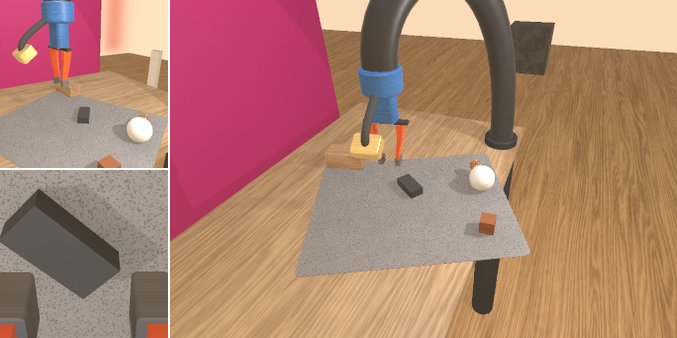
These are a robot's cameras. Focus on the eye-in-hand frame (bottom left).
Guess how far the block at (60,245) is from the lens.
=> 21.9 cm.
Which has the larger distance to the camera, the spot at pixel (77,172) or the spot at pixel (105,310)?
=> The more distant is the spot at pixel (105,310).
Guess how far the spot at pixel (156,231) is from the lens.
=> Somewhere near 23.4 cm.
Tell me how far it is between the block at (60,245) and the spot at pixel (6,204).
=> The distance is about 4.0 cm.
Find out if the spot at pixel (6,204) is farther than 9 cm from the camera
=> yes
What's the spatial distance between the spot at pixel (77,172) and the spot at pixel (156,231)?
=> ~6.2 cm
